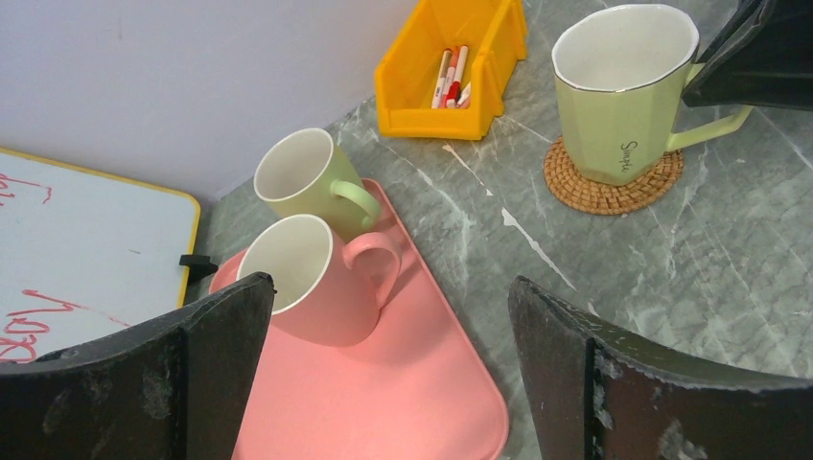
which direction does the woven coaster at (599,198) need to be dragged to reach the pink mug, right or left?
Left.
Would a person carrying the woven coaster at (599,198) over to the pink tray at (393,398) have to move it toward the right or the left side of the photo?
Left.
Quick check: is the gripper on the right side of the green cup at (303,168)? Return a boolean.
True
